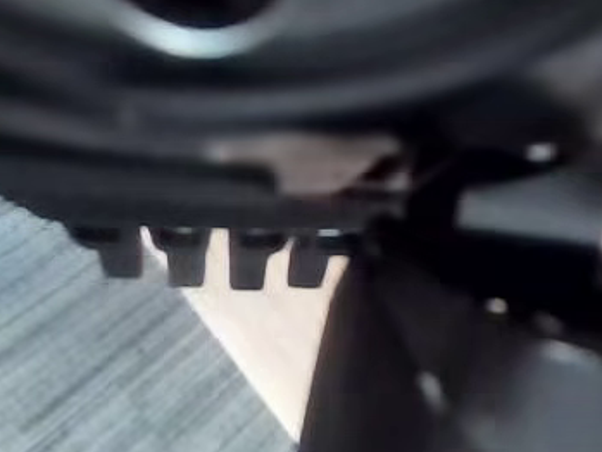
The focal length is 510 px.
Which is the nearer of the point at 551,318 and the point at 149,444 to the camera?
the point at 551,318

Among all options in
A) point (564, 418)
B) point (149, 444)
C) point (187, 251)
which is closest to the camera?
point (564, 418)

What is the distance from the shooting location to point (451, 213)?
0.05m

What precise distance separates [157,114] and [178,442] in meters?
0.59

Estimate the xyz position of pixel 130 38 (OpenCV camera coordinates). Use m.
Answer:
(-0.015, -0.016, 0.045)

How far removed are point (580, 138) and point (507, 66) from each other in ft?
0.03

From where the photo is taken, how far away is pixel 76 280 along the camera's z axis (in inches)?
21.43

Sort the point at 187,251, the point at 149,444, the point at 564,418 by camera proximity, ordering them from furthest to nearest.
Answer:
the point at 149,444 → the point at 187,251 → the point at 564,418

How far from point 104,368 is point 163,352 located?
0.07 m

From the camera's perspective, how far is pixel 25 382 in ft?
1.63

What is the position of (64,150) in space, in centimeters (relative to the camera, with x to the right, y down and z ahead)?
(-2.3, -0.7, 4.9)

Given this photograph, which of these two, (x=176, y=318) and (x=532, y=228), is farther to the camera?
(x=176, y=318)

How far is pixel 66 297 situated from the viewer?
53.5 cm

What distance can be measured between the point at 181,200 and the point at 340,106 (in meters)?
0.02

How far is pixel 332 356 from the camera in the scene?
59 mm

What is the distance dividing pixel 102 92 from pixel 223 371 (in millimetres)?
593

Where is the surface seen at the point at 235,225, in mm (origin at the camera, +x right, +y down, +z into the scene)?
(-8, 0, 64)

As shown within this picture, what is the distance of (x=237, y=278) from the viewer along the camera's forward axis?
0.14 m

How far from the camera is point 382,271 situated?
0.175 feet

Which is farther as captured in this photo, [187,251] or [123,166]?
[187,251]

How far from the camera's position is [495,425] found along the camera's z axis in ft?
0.13

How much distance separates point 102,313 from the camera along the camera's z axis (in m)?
0.55
